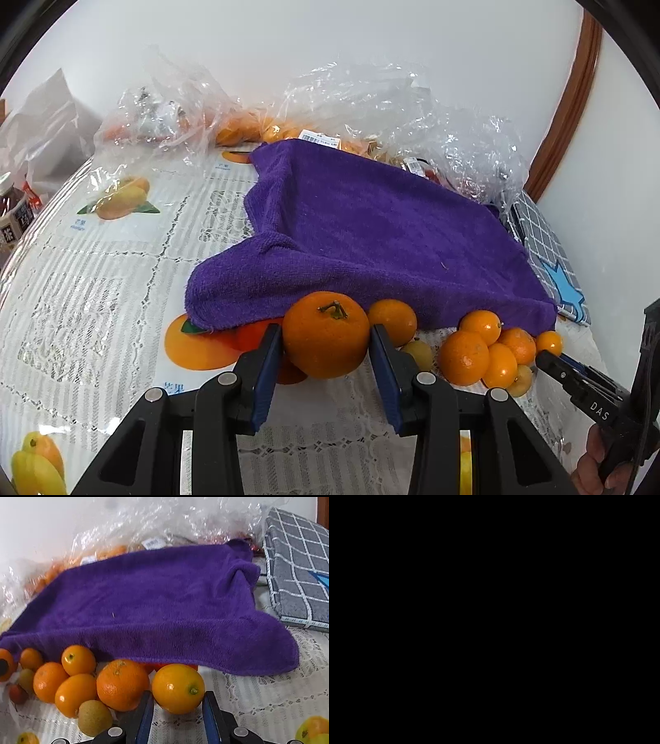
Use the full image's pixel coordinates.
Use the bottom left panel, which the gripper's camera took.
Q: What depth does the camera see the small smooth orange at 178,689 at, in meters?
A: 0.110 meters
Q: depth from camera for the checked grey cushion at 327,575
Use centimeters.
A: 20.0 centimeters
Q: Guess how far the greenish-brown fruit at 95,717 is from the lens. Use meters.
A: 0.115 meters
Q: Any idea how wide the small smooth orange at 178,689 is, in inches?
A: 1.3 inches
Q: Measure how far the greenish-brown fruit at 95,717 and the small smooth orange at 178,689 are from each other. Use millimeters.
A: 62 millimeters
